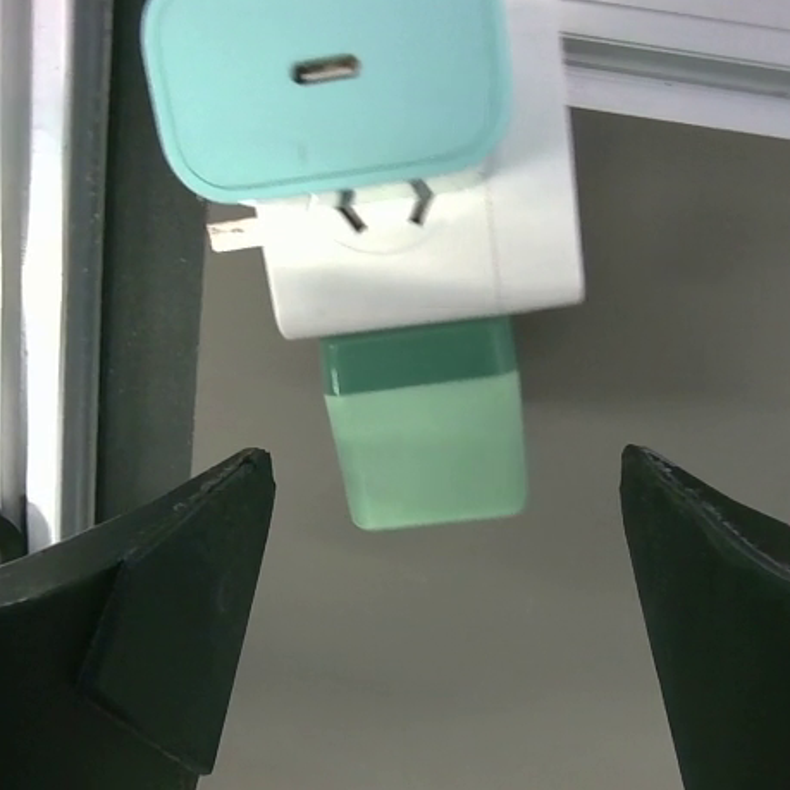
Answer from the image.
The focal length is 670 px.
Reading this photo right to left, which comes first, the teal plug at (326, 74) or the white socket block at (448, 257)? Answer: The white socket block
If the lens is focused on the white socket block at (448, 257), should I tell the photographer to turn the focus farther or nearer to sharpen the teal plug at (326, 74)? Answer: Nearer
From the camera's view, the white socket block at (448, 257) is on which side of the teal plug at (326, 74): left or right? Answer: Right
